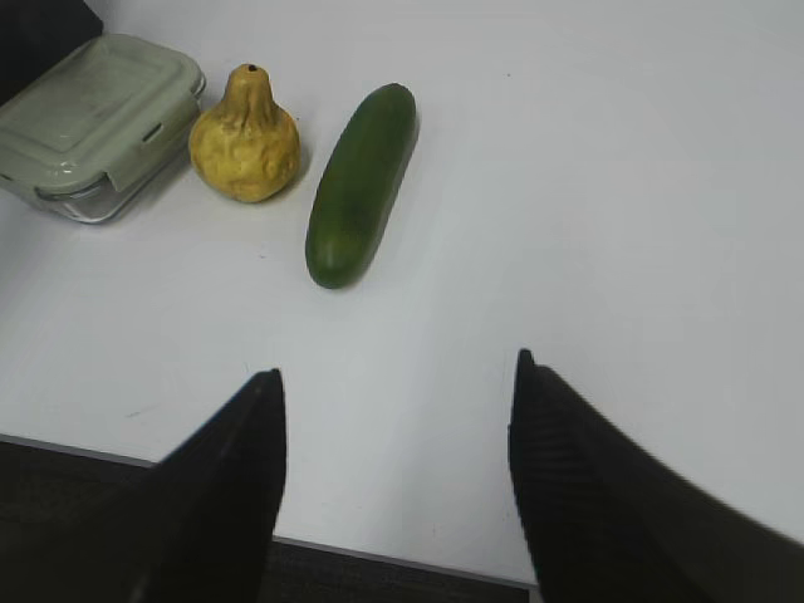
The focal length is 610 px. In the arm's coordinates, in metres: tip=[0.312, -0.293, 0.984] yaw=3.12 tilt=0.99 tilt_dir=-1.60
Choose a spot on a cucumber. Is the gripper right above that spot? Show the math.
Cucumber: pixel (361, 185)
Spot straight below the gripper: (388, 570)
Error right in the image ≈ -0.016 m
Error up in the image ≈ 0.223 m
Image right, in the arm's axes = (cos(yaw), sin(yaw)) = (cos(3.12), sin(3.12)) = (-1.000, 0.022)
Image up, in the arm's axes = (-sin(yaw), cos(yaw)) = (-0.022, -1.000)
Move = error right × image right + error up × image up = -0.016 × (-1.000, 0.022) + 0.223 × (-0.022, -1.000) = (0.011, -0.223) m
Goal = tip + move = (0.312, -0.293) + (0.011, -0.223) = (0.323, -0.516) m
Length of the move = √(0.011² + (-0.223)²) = 0.223 m
Lined up (within 0.02 m)? 0.223 ≥ 0.02, so no
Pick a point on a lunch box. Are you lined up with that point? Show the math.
Lunch box: pixel (94, 122)
Spot straight below the gripper: (388, 570)
Error right in the image ≈ -0.187 m
Error up in the image ≈ 0.260 m
Image right, in the arm's axes = (cos(yaw), sin(yaw)) = (cos(3.12), sin(3.12)) = (-1.000, 0.022)
Image up, in the arm's axes = (-sin(yaw), cos(yaw)) = (-0.022, -1.000)
Move = error right × image right + error up × image up = -0.187 × (-1.000, 0.022) + 0.260 × (-0.022, -1.000) = (0.181, -0.264) m
Goal = tip + move = (0.312, -0.293) + (0.181, -0.264) = (0.493, -0.557) m
Length of the move = √(0.181² + (-0.264)²) = 0.320 m
Lined up (within 0.02 m)? 0.320 ≥ 0.02, so no
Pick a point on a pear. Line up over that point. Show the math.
Pear: pixel (245, 137)
Spot straight below the gripper: (388, 570)
Error right in the image ≈ -0.089 m
Error up in the image ≈ 0.249 m
Image right, in the arm's axes = (cos(yaw), sin(yaw)) = (cos(3.12), sin(3.12)) = (-1.000, 0.022)
Image up, in the arm's axes = (-sin(yaw), cos(yaw)) = (-0.022, -1.000)
Move = error right × image right + error up × image up = -0.089 × (-1.000, 0.022) + 0.249 × (-0.022, -1.000) = (0.084, -0.251) m
Goal = tip + move = (0.312, -0.293) + (0.084, -0.251) = (0.396, -0.544) m
Length of the move = √(0.084² + (-0.251)²) = 0.265 m
Already lined up (within 0.02 m)? 0.265 ≥ 0.02, so no
